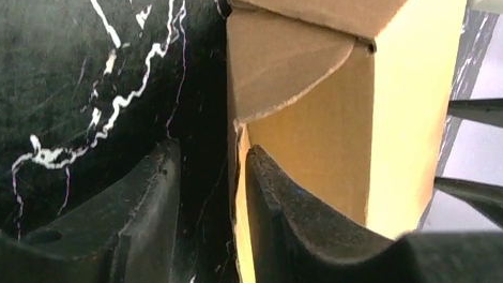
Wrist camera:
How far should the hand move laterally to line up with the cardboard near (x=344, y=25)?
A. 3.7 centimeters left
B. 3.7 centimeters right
B
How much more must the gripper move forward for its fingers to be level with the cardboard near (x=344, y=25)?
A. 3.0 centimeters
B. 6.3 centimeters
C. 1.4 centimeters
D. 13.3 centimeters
C
